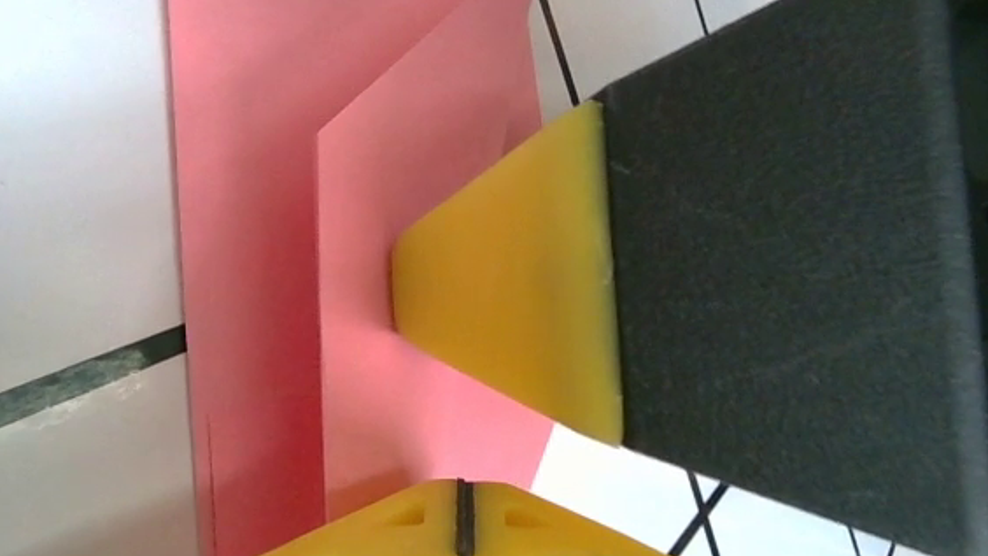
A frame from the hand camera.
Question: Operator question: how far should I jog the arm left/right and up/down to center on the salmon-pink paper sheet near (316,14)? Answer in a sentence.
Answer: Move 28 mm left and 57 mm up to align with the salmon-pink paper sheet near (316,14).

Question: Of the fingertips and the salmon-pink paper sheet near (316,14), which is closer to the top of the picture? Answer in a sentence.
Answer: The salmon-pink paper sheet near (316,14) is closer to the top edge than the fingertips.

